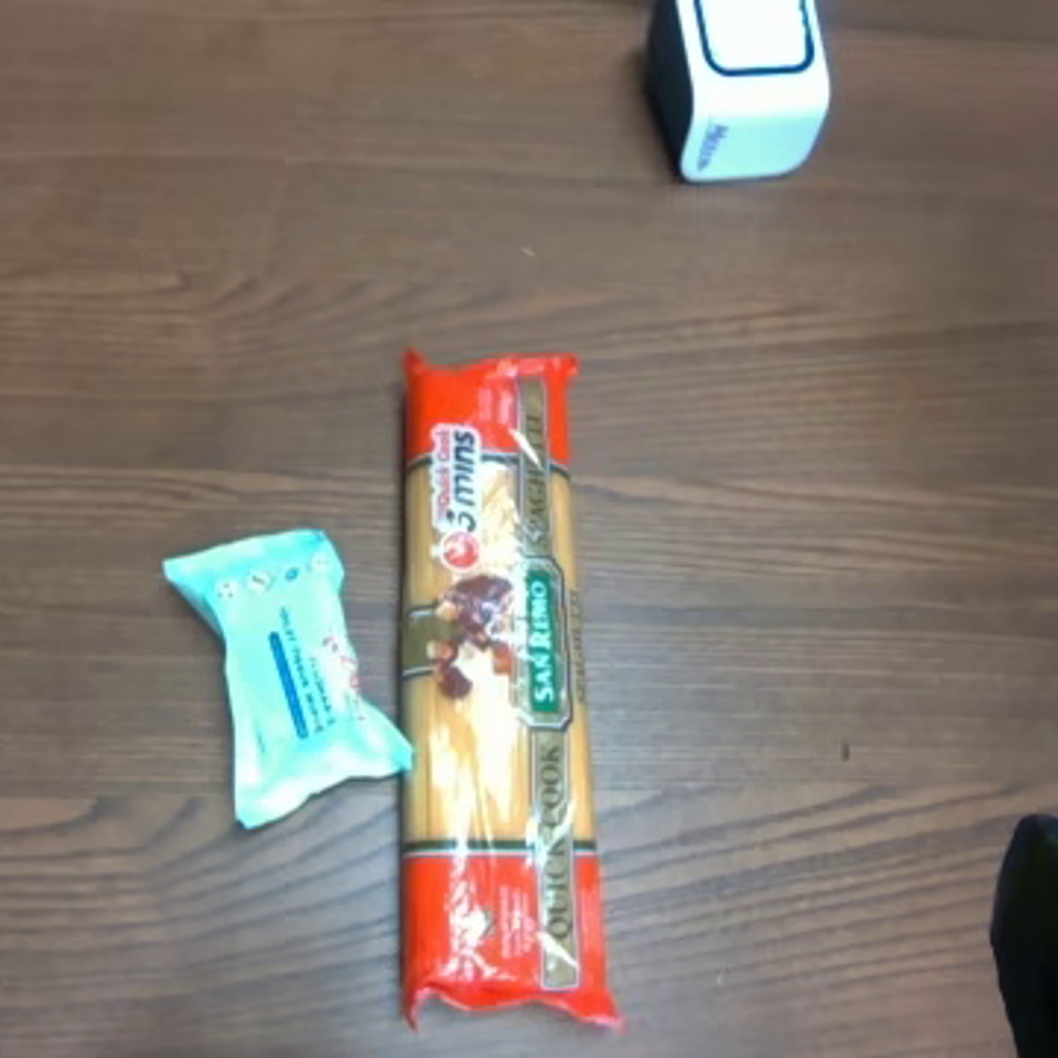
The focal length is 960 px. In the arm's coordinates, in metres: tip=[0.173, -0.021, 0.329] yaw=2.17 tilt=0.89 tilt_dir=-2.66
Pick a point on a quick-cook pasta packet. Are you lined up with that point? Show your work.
Quick-cook pasta packet: at (504, 900)
Where the gripper would land if it went straight down: (357, 944)
Gap right in the image ≈ 0.057 m
Gap up in the image ≈ 0.017 m
Image right, in the arm's axes = (cos(yaw), sin(yaw)) = (cos(2.17), sin(2.17)) = (-0.564, 0.826)
Image up, in the arm's axes = (-sin(yaw), cos(yaw)) = (-0.826, -0.564)
Move = gap right × image right + gap up × image up = 0.057 × (-0.564, 0.826) + 0.017 × (-0.826, -0.564) = (-0.046, 0.037) m
New position = tip + move = (0.173, -0.021) + (-0.046, 0.037) = (0.127, 0.016) m
Distance to move = √((-0.046)² + 0.037²) = 0.059 m
Lined up (within 0.02 m)? 0.059 ≥ 0.02, so no
